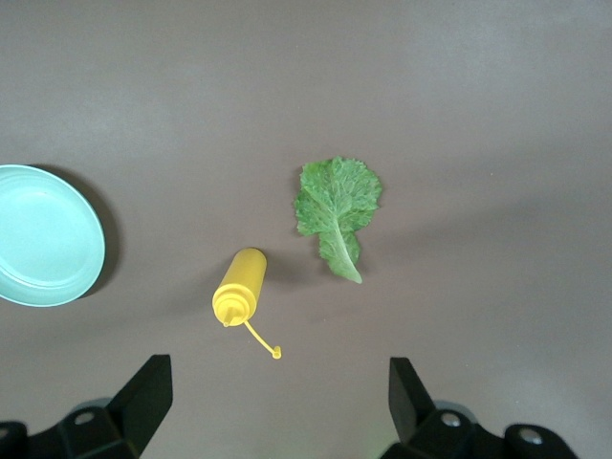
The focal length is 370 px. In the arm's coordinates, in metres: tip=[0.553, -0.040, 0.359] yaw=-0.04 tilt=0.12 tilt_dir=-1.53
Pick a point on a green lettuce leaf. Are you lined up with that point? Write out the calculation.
Green lettuce leaf: pixel (338, 195)
Going straight down, the gripper lands at: (295, 212)
Error right in the image: about 0.058 m
Error up in the image: about 0.026 m
Image right, in the arm's axes = (cos(yaw), sin(yaw)) = (cos(-0.04), sin(-0.04)) = (0.999, -0.040)
Image up, in the arm's axes = (-sin(yaw), cos(yaw)) = (0.040, 0.999)
Move = error right * image right + error up * image up = 0.058 * (0.999, -0.040) + 0.026 * (0.040, 0.999) = (0.059, 0.024) m
New position = tip + move = (0.553, -0.040) + (0.059, 0.024) = (0.612, -0.016) m
Distance to move = sqrt(0.059^2 + 0.024^2) = 0.064 m
Lined up (within 0.02 m)? 0.064 >= 0.02, so no
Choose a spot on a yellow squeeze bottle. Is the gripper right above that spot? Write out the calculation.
Yellow squeeze bottle: pixel (236, 295)
Going straight down, the gripper lands at: (295, 212)
Error right in the image: about -0.061 m
Error up in the image: about -0.060 m
Image right, in the arm's axes = (cos(yaw), sin(yaw)) = (cos(-0.04), sin(-0.04)) = (0.999, -0.040)
Image up, in the arm's axes = (-sin(yaw), cos(yaw)) = (0.040, 0.999)
Move = error right * image right + error up * image up = -0.061 * (0.999, -0.040) + (-0.060) * (0.040, 0.999) = (-0.063, -0.058) m
New position = tip + move = (0.553, -0.040) + (-0.063, -0.058) = (0.490, -0.098) m
Distance to move = sqrt((-0.063)^2 + (-0.058)^2) = 0.086 m
Lined up (within 0.02 m)? 0.086 >= 0.02, so no
